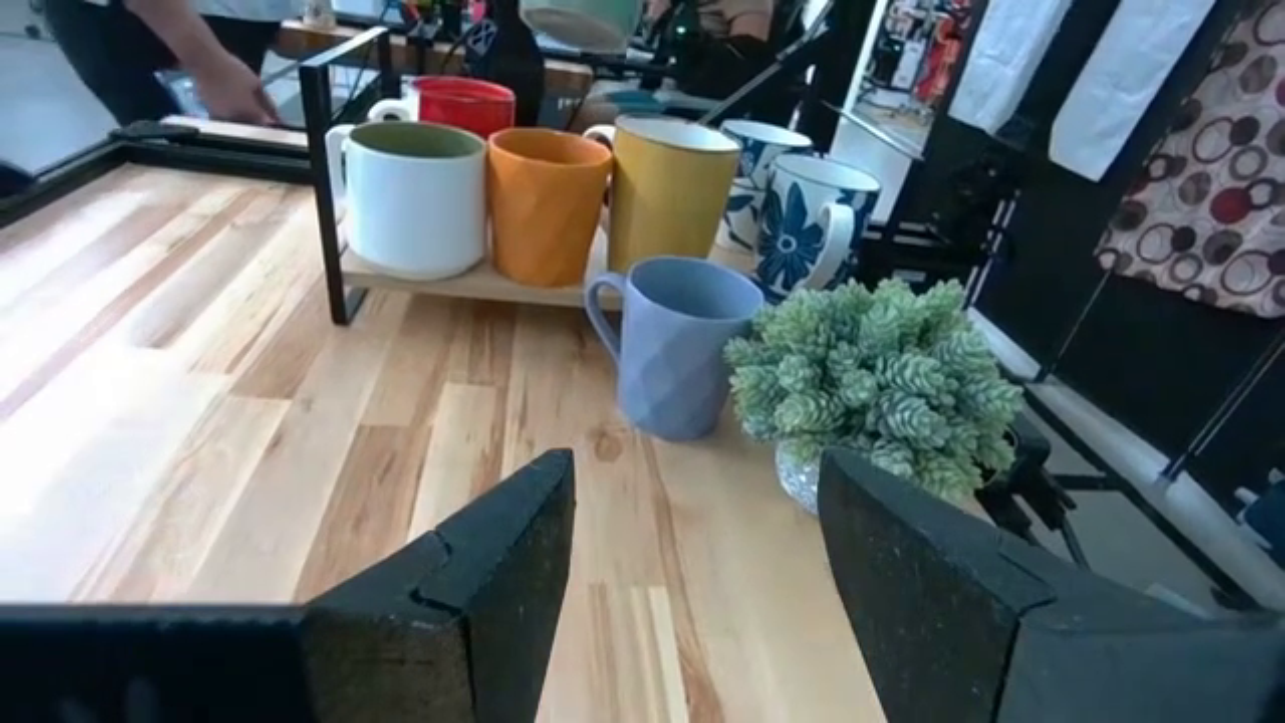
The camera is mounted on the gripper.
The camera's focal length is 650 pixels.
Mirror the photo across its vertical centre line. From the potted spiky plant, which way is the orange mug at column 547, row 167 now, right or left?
Right

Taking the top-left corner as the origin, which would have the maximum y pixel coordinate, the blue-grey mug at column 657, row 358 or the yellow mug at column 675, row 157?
The blue-grey mug

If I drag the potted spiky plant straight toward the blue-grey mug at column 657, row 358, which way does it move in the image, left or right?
Left

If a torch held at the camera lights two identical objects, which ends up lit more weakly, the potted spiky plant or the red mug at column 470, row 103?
The red mug

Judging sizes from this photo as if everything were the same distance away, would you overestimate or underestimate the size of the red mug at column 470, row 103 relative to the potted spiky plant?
Underestimate

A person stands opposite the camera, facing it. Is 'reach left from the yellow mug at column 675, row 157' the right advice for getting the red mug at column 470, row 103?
No

